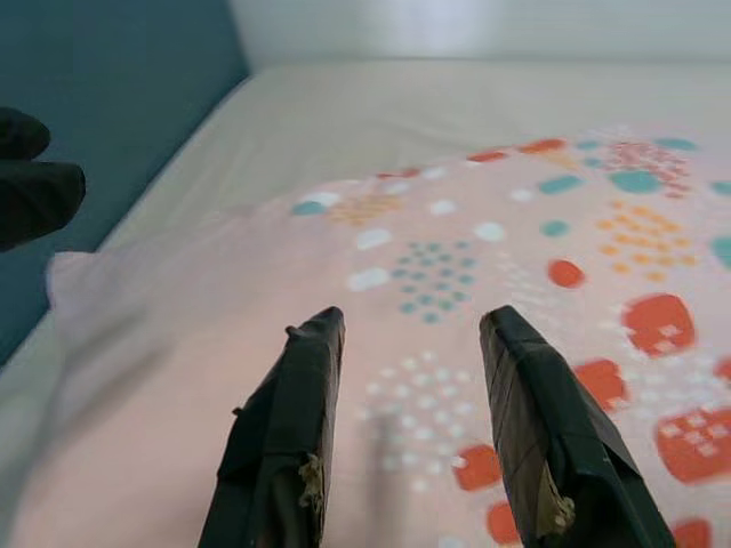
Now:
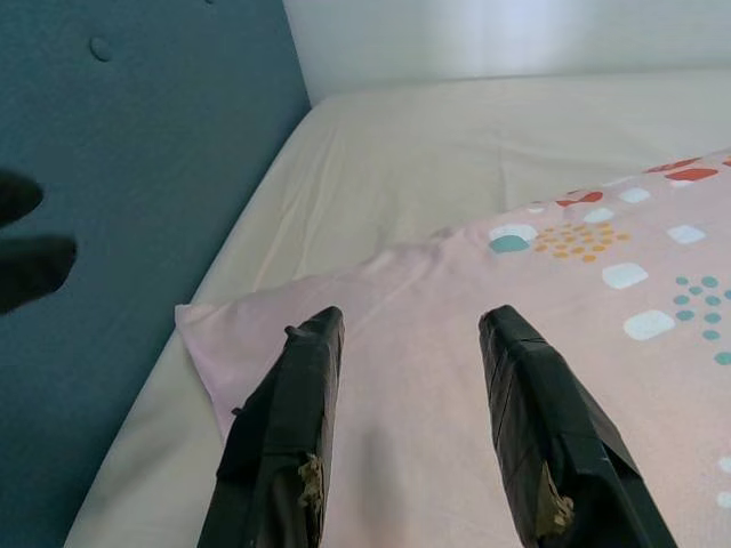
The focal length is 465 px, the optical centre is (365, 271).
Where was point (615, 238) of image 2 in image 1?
[389, 207]
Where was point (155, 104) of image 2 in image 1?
[53, 62]
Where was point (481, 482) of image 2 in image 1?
[194, 395]
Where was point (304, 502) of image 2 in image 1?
on the gripper
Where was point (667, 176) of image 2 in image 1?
[470, 157]
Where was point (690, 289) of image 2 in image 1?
[417, 252]
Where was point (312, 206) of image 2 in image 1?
[221, 170]
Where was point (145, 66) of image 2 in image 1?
[40, 24]
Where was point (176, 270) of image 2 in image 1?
[76, 221]
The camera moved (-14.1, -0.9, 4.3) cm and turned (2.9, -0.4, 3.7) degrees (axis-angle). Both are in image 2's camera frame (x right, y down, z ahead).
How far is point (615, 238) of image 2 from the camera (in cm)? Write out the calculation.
In image 1: (389, 207)
Lens distortion: small
Corrected for the turn = (389, 207) rotated by (-2.9, 0.4, -3.7) degrees = (389, 229)
Parallax in x = 389 - 615 = -226 px
Pixels from centre = 389 - 365 = 24 px
Depth = (focal length * move right - pixels from centre * move ahead) / parallax = (465 * (-14.1) - 24 * 4.3) / (-226) = (-6556.5 - 103.2) / (-226) = -6659.7 / (-226) = 29.5 cm
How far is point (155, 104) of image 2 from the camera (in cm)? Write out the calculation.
In image 1: (53, 62)
Lens distortion: small
Corrected for the turn = (53, 62) rotated by (-2.9, 0.4, -3.7) degrees = (52, 110)
Parallax in x = 52 - 155 = -103 px
Pixels from centre = 52 - 365 = -313 px
Depth = (focal length * move right - pixels from centre * move ahead) / parallax = (465 * (-14.1) - (-313) * 4.3) / (-103) = (-6556.5 - (-1345.9)) / (-103) = -5210.6 / (-103) = 50.6 cm
